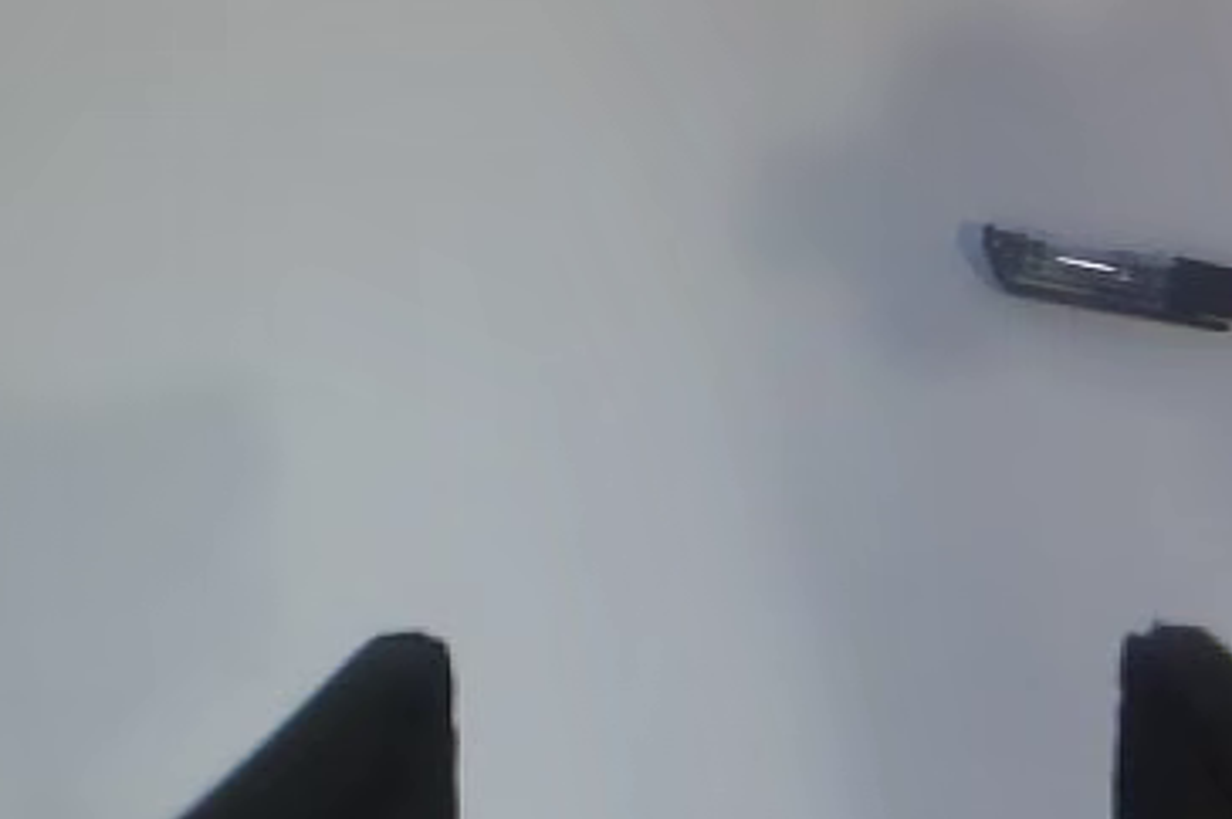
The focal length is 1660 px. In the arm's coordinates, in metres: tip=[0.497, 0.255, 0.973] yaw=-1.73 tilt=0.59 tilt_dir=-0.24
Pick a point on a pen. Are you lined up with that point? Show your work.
Pen: at (1203, 296)
Going straight down, the gripper lands at: (712, 708)
Gap right in the image ≈ 0.096 m
Gap up in the image ≈ 0.079 m
Image right, in the arm's axes = (cos(yaw), sin(yaw)) = (cos(-1.73), sin(-1.73)) = (-0.159, -0.987)
Image up, in the arm's axes = (-sin(yaw), cos(yaw)) = (0.987, -0.159)
Move = gap right × image right + gap up × image up = 0.096 × (-0.159, -0.987) + 0.079 × (0.987, -0.159) = (0.063, -0.107) m
Target = tip + move = (0.497, 0.255) + (0.063, -0.107) = (0.560, 0.148) m
Length of the move = √(0.063² + (-0.107)²) = 0.124 m
Lined up (within 0.02 m)? 0.124 ≥ 0.02, so no
